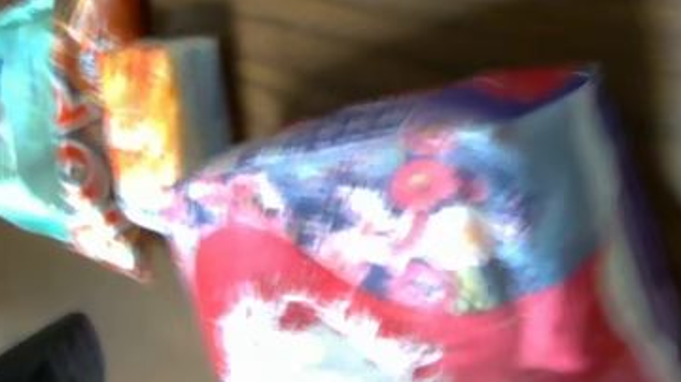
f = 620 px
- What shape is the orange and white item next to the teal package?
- Small rectangular box shape
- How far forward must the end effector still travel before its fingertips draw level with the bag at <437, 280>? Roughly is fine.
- 27 mm
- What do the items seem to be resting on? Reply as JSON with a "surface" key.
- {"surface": "brownish, wood-like surface"}
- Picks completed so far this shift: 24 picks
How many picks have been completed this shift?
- 24 picks have been completed this shift.
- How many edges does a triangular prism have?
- A triangular prism has 9 edges.
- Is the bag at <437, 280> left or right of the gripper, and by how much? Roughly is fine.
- right: 12 mm
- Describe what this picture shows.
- A blurry close-up of a large red, blue and pink floral-patterned package beside a small orange and white item and a teal package, on a brownish surface.
